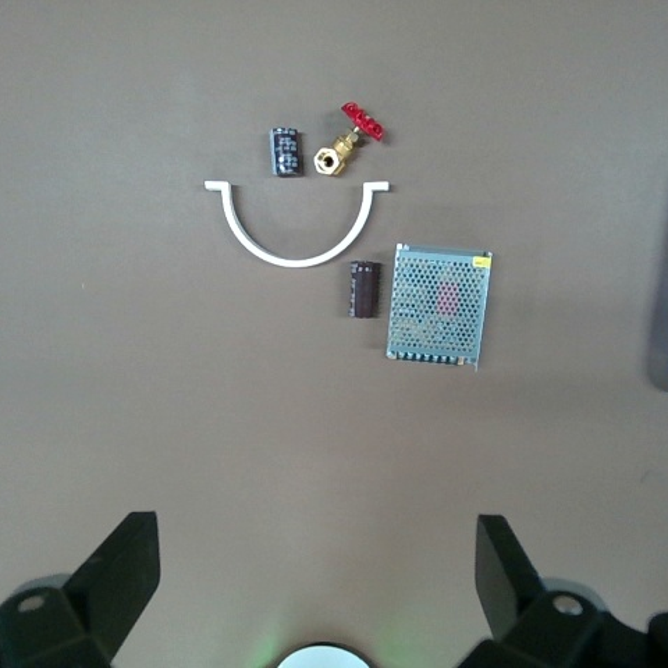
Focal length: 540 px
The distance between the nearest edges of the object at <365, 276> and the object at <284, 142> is 109 mm.
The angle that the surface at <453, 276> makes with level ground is 8 degrees.
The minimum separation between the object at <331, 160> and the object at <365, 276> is 92 mm.
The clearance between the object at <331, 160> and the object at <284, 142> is 20 mm.
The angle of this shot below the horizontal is 78 degrees.
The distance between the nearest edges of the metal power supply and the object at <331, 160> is 98 mm.
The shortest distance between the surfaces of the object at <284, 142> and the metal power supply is 130 mm.
